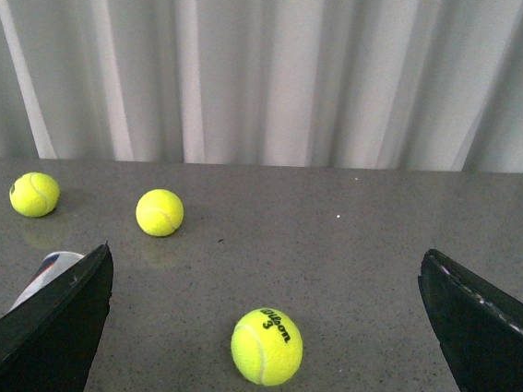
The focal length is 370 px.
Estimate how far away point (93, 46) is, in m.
0.639
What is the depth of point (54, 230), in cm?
54.9
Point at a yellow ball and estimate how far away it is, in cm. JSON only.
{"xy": [267, 347], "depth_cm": 32.3}
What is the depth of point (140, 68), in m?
0.651
